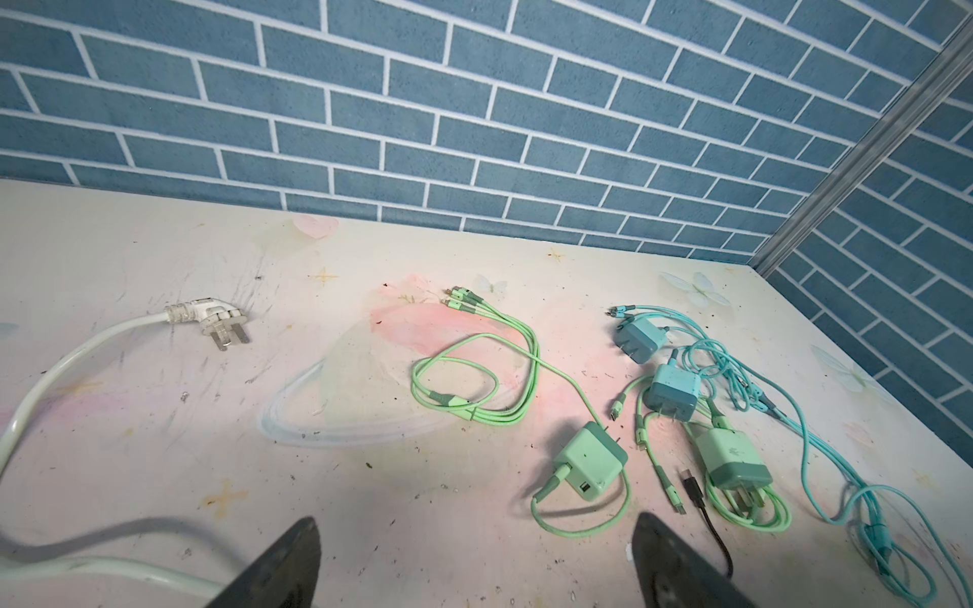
**Question:** If a tool must reach the teal adapter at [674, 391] from the side facing the white plug, is that right or left, from the camera's view?
**Answer:** left

**Question:** Suppose the teal adapter is pushed on its left side, camera view. Does it slide toward the white plug?
**Answer:** no

